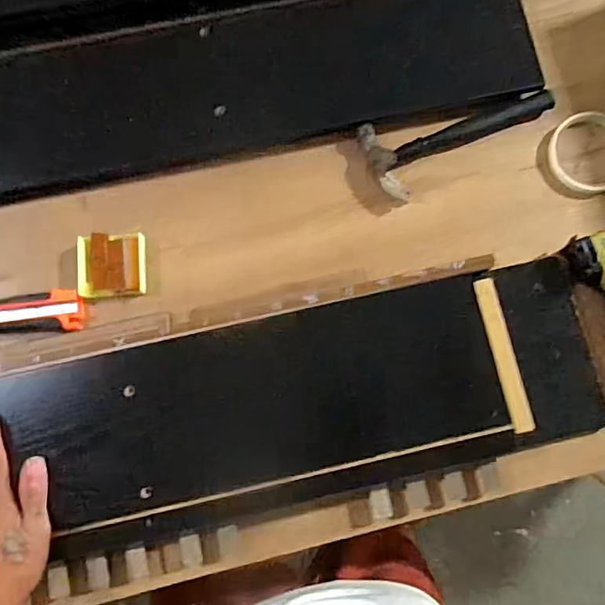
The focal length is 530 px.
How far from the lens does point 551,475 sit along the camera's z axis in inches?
20.21

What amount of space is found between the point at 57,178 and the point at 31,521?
0.35 meters

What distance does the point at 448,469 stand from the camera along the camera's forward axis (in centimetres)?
50.5

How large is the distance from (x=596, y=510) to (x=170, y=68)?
4.612 feet

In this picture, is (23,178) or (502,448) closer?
(502,448)

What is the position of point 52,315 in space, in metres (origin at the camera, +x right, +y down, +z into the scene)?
(-0.254, 0.014, 0.552)

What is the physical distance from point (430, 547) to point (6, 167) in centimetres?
133.1

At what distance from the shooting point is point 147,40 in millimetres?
586

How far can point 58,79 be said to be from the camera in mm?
595

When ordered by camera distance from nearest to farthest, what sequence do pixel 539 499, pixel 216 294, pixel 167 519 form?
pixel 167 519 < pixel 216 294 < pixel 539 499

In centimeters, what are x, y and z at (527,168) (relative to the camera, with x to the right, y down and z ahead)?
(24.9, -14.7, 57.3)

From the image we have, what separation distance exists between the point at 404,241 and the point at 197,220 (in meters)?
0.22

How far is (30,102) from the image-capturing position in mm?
598

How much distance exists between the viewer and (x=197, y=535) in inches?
19.90

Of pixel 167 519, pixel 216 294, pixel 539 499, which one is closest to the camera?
pixel 167 519

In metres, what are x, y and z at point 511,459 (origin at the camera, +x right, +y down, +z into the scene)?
(0.205, 0.153, 0.505)

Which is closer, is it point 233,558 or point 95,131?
point 233,558

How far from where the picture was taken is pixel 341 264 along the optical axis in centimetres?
56.9

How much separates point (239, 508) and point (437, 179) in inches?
15.56

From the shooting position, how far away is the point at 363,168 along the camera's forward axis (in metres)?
0.57

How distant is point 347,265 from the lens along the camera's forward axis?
568mm

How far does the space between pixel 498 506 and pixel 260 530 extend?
3.673ft

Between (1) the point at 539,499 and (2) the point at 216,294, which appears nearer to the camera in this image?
(2) the point at 216,294
